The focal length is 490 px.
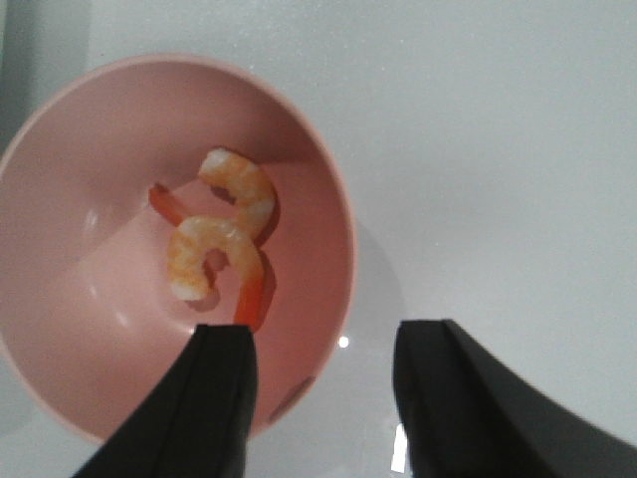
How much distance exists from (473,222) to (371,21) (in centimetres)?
9.9

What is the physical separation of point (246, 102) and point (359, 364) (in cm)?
12.3

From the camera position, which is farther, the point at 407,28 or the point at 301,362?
the point at 407,28

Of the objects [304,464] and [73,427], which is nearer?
[73,427]

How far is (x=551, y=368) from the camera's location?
0.209m

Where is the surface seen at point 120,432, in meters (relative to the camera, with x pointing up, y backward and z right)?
(-0.033, -0.079, -0.031)

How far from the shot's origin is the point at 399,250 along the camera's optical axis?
0.217m

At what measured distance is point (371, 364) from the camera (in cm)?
21.9

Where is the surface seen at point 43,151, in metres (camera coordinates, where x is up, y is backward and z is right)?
(0.028, -0.181, -0.100)

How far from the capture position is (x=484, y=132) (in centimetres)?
21.3

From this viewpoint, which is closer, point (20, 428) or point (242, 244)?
point (242, 244)

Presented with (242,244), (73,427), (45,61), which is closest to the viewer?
(73,427)

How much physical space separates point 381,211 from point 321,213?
1.68 inches

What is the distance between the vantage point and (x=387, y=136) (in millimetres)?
217

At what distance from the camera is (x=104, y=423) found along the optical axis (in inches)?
6.81

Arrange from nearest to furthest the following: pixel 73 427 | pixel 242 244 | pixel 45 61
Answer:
pixel 73 427, pixel 242 244, pixel 45 61

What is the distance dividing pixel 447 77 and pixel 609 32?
2.69 inches

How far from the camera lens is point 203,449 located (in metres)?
0.075

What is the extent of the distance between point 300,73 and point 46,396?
162 mm

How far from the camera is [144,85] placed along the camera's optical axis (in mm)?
178

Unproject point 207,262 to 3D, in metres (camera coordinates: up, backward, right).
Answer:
(-0.015, -0.213, -0.047)

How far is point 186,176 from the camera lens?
215 millimetres

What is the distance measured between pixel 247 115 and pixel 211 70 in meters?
0.024
